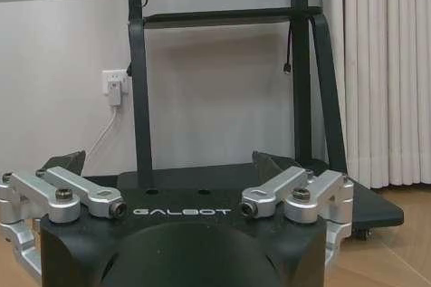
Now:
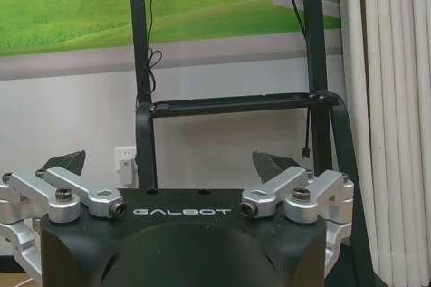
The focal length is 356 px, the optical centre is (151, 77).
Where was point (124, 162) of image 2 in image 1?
[112, 83]
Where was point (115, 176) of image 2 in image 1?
[103, 99]
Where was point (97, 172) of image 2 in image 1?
[85, 96]
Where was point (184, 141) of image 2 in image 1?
[171, 65]
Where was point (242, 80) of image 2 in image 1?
[227, 5]
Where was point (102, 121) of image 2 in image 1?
[91, 45]
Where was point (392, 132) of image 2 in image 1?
[364, 48]
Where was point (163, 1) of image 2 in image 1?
out of view
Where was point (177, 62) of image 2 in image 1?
out of view
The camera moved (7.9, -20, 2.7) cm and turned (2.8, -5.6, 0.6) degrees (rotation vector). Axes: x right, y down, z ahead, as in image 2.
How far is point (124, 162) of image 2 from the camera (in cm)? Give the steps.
In image 1: (112, 83)
Lens distortion: small
Without the rotation = (112, 83) rotated by (-2.8, 5.6, -0.6) degrees = (147, 101)
Shift in y = 101 - 162 = -61 px
Pixels from centre = 101 - 77 = 24 px
Depth = (focal length * move down - pixels from centre * move ahead) / shift = (356 * (-20) - 24 * 2.7) / (-61) = (-7120 - 64.8) / (-61) = -7184.8 / (-61) = 117.8 cm
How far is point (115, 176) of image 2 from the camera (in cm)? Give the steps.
In image 1: (103, 99)
Lens distortion: small
Without the rotation = (103, 99) rotated by (-2.8, 5.6, -0.6) degrees = (138, 117)
Shift in y = 117 - 176 = -59 px
Pixels from centre = 117 - 77 = 40 px
Depth = (focal length * move down - pixels from centre * move ahead) / shift = (356 * (-20) - 40 * 2.7) / (-59) = (-7120 - 108) / (-59) = -7228 / (-59) = 122.5 cm
